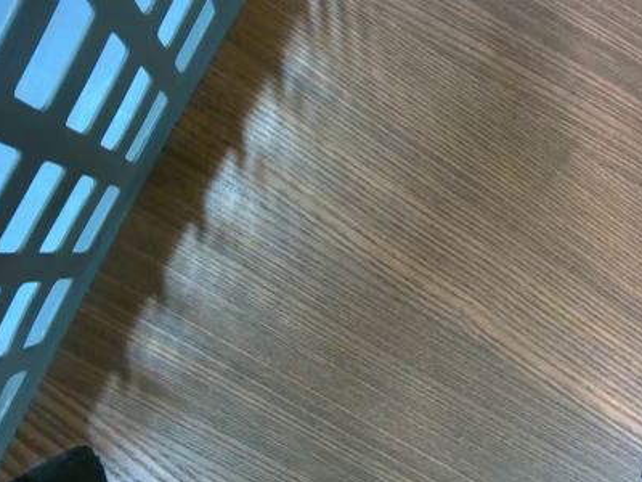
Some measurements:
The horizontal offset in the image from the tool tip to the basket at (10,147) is 0.101 m left.
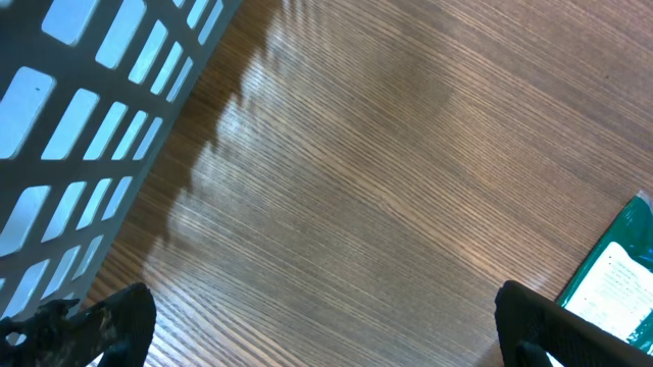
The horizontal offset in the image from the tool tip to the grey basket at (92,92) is 0.096 m left.
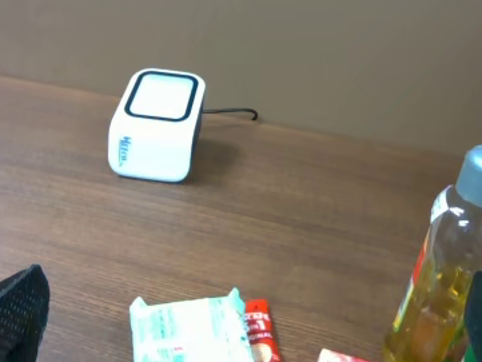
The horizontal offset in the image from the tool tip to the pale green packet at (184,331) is 0.045 m left.
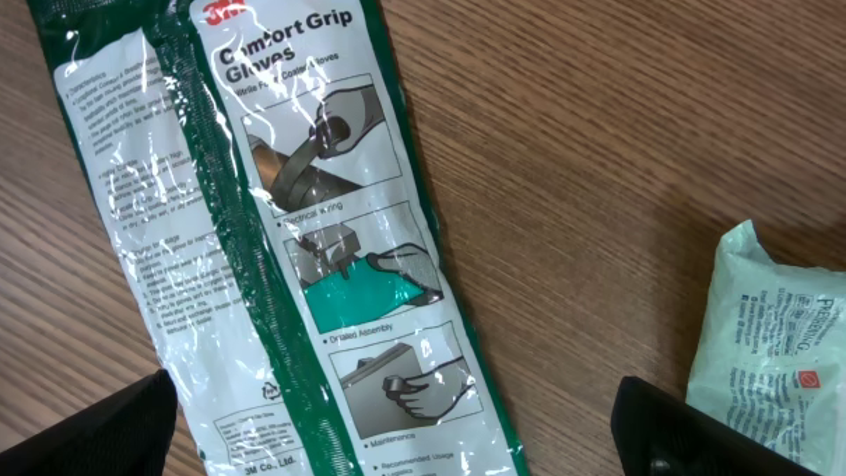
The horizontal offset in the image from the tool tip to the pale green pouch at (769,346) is 0.120 m right.
